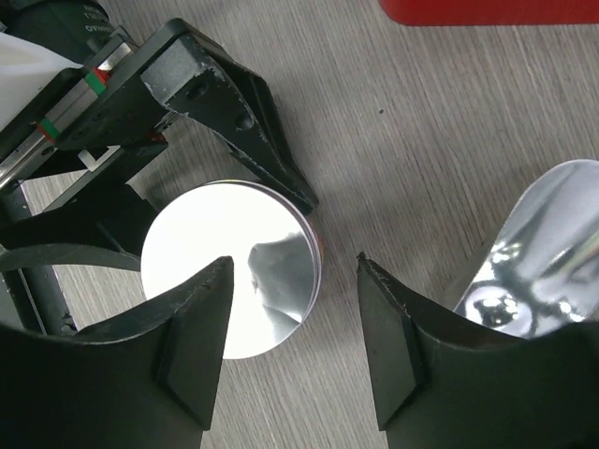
Distance, please: fingertips to the shiny metal scoop at [533, 285]. Answer in mm. Leave out the unit.
=> 116
In the direction the gripper is pointing, how far off is the metal lid at [241, 220]? Answer in mm. Leave out the unit.
=> 23
how much do we shift the wrist sideways to center the fingers on the metal lid at [241, 220]
Answer in mm. Leave out the unit. Positive means left.
=> 23
